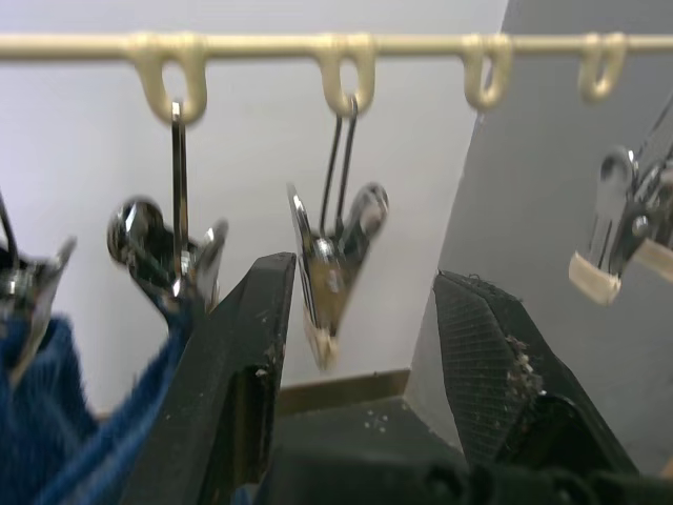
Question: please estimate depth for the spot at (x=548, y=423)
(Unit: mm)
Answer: 64 mm

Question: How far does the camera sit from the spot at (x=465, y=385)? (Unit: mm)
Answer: 82 mm

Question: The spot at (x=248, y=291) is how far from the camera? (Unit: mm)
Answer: 79 mm

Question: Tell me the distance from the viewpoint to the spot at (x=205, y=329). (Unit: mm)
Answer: 70 mm

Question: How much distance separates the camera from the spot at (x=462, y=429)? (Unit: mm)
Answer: 82 mm

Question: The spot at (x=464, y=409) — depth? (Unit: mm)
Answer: 81 mm

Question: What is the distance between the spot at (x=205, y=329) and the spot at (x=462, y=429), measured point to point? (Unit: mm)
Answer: 54 mm

